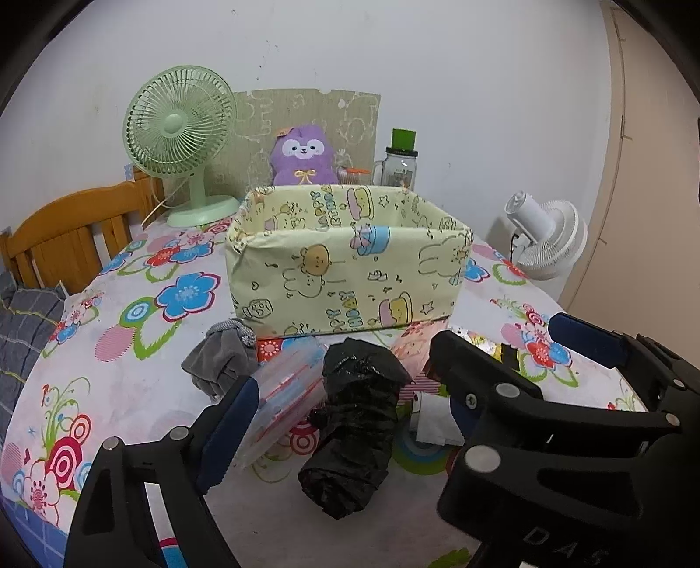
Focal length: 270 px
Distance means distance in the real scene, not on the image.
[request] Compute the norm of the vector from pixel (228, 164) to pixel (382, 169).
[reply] 37.4 cm
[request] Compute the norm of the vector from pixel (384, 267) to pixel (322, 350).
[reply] 7.7 cm
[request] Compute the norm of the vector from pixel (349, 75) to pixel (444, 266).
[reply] 58.6 cm
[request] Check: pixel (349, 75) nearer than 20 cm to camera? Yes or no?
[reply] no
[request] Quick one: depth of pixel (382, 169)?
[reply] 54.3 cm
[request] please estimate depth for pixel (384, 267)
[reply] 20.2 cm
